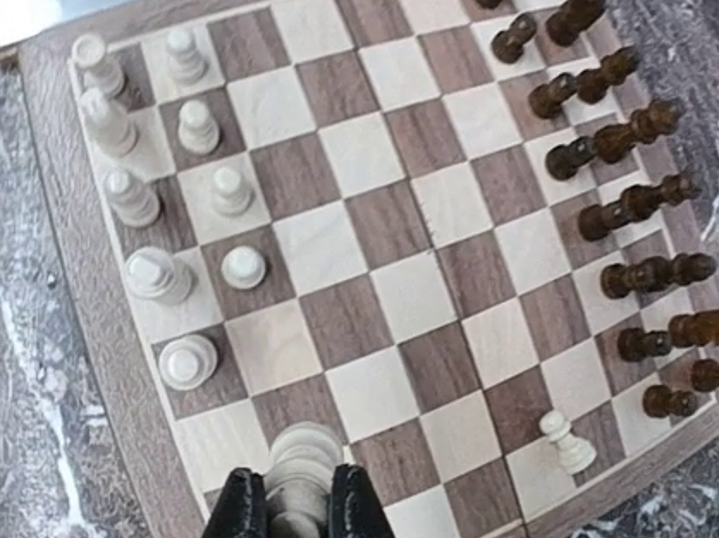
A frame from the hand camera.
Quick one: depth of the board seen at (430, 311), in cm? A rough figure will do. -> 23cm
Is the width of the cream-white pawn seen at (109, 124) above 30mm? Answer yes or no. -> no
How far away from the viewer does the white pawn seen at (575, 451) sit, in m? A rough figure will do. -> 0.21m
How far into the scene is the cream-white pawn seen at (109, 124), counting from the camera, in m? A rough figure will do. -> 0.20m
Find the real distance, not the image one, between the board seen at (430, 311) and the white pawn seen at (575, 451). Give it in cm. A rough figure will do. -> 9cm
